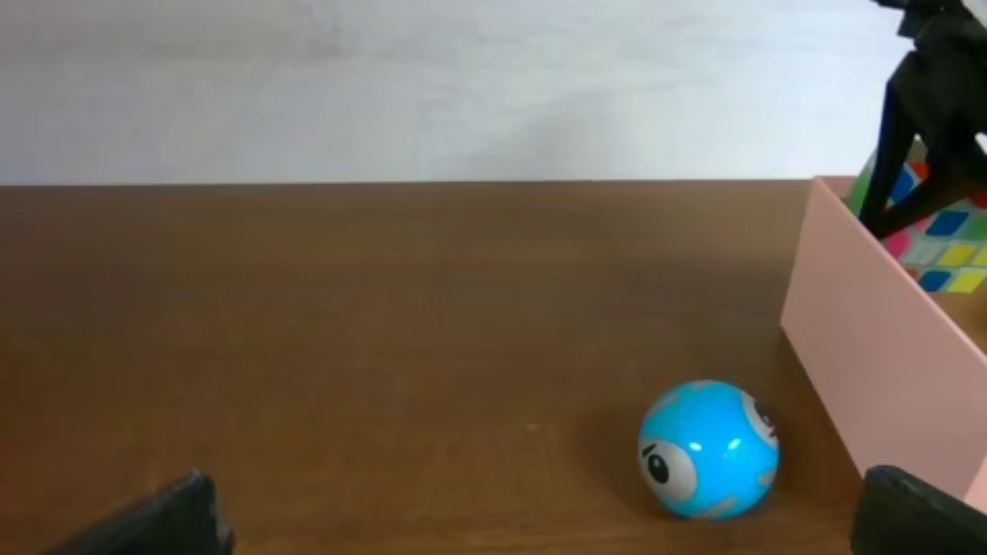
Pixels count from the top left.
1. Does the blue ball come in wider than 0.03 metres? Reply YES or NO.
YES
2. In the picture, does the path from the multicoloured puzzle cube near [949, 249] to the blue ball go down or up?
down
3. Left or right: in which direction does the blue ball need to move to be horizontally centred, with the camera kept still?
left
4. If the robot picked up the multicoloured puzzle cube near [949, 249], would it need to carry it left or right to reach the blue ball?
left
